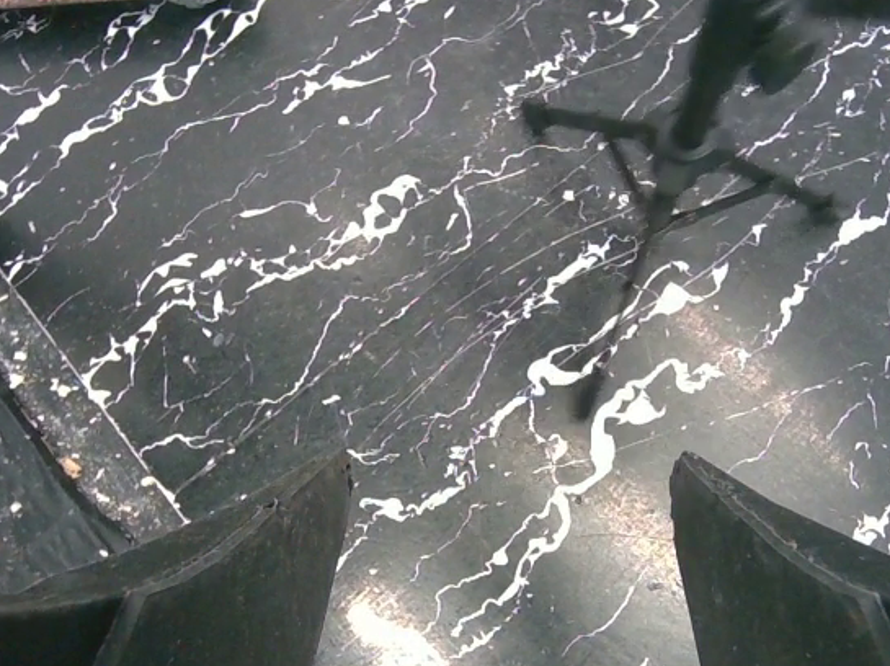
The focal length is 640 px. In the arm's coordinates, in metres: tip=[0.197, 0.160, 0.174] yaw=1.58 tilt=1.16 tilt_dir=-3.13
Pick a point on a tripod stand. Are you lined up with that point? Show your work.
Tripod stand: pixel (688, 139)
Spot straight below the gripper: (518, 526)
Offset right in the picture: about 0.096 m
Offset up in the picture: about 0.210 m
Picture right, in the arm's axes = (cos(yaw), sin(yaw)) = (cos(1.58), sin(1.58)) = (-0.009, 1.000)
Picture up, in the arm's axes = (-sin(yaw), cos(yaw)) = (-1.000, -0.009)
Move = offset right * picture right + offset up * picture up = 0.096 * (-0.009, 1.000) + 0.210 * (-1.000, -0.009) = (-0.211, 0.094) m
Goal = tip + move = (0.197, 0.160) + (-0.211, 0.094) = (-0.014, 0.254) m
Length of the move = sqrt((-0.211)^2 + 0.094^2) = 0.231 m
Lined up (within 0.02 m)? 0.231 >= 0.02, so no
